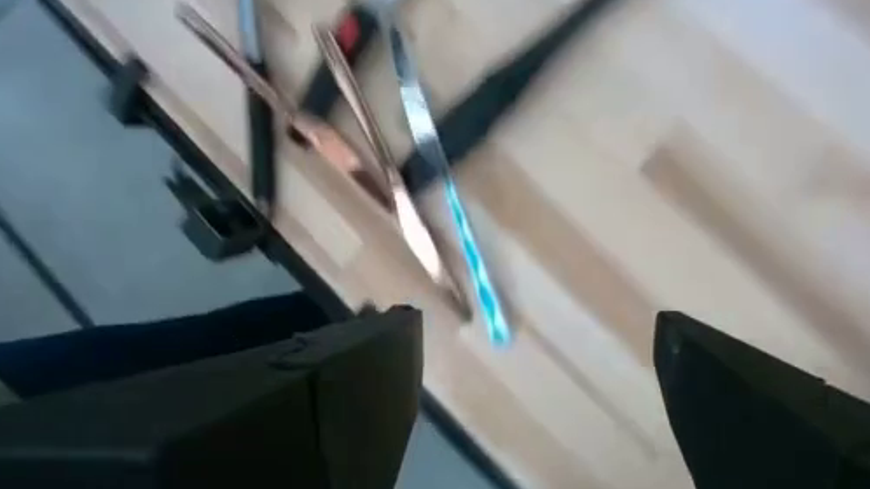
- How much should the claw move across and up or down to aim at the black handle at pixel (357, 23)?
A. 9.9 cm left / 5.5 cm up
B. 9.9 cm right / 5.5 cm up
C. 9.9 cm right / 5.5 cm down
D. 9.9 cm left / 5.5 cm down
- A
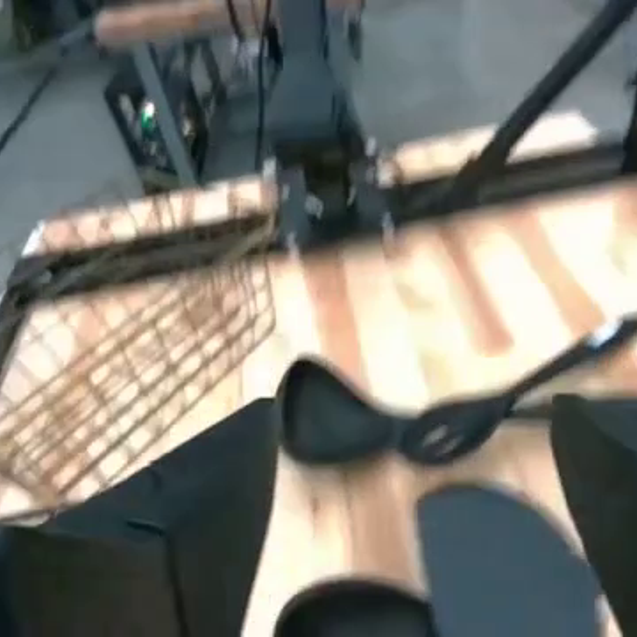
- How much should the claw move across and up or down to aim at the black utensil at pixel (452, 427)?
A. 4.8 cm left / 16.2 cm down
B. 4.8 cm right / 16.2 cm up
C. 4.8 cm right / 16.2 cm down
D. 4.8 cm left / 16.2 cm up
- C
